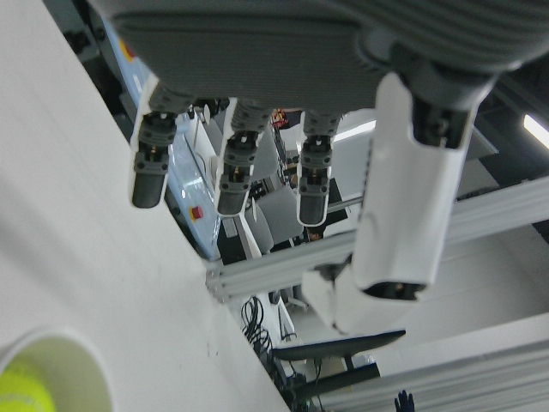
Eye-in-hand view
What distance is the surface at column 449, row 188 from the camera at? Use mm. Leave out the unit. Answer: 81
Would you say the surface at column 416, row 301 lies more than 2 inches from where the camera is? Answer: yes
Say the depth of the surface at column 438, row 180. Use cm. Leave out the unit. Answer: 7.9
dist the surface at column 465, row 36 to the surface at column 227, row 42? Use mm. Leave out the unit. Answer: 46
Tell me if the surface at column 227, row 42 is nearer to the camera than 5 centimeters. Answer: no
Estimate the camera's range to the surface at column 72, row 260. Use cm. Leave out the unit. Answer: 38.9
